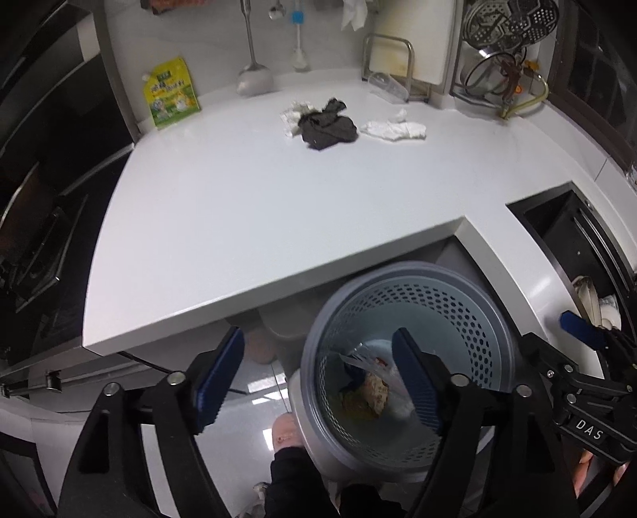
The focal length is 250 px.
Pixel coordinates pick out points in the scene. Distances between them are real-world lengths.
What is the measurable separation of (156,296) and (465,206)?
37.4 centimetres

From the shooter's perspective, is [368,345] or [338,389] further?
[368,345]

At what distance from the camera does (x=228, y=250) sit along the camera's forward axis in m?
0.235

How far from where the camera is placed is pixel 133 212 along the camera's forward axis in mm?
280

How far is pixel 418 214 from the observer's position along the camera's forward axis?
10.11 inches

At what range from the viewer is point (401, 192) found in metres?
0.277

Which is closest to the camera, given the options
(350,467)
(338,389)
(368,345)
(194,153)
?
(350,467)

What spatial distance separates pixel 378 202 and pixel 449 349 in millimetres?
281

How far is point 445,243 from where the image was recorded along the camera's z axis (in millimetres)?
322

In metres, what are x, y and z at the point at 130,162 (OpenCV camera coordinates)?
(-0.412, -0.228, 0.379)

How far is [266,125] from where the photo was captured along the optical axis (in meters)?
0.392

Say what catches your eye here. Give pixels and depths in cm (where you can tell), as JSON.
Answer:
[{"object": "ladle", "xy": [253, 78], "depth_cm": 44.7}, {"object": "white tissue", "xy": [393, 129], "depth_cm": 35.1}, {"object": "dark crumpled wad", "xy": [327, 124], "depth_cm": 32.2}, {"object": "dish rack", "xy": [506, 47]}, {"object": "blue-grey perforated waste bin", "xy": [458, 318], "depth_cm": 31.9}, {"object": "cutting board", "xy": [414, 35]}]

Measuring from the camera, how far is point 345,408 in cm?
41.6

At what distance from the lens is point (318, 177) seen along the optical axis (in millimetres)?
294

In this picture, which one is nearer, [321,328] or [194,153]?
[321,328]

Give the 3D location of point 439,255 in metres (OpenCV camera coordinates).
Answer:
(0.189, -0.017, 0.351)

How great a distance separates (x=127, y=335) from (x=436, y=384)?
0.269 m

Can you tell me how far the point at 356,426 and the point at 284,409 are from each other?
58.1 centimetres
